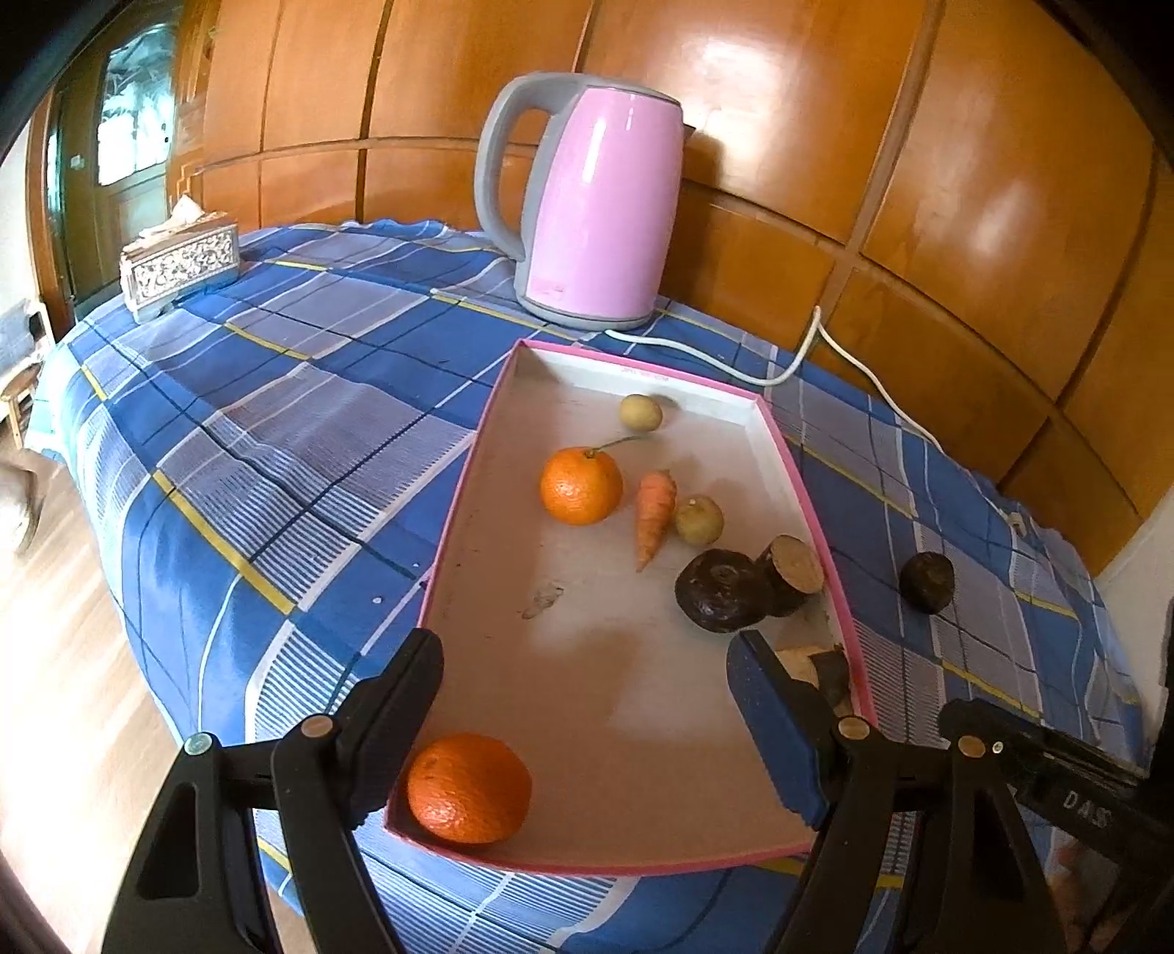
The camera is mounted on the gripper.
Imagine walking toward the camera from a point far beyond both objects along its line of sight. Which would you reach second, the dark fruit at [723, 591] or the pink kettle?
the dark fruit
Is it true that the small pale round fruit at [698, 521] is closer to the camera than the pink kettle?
yes
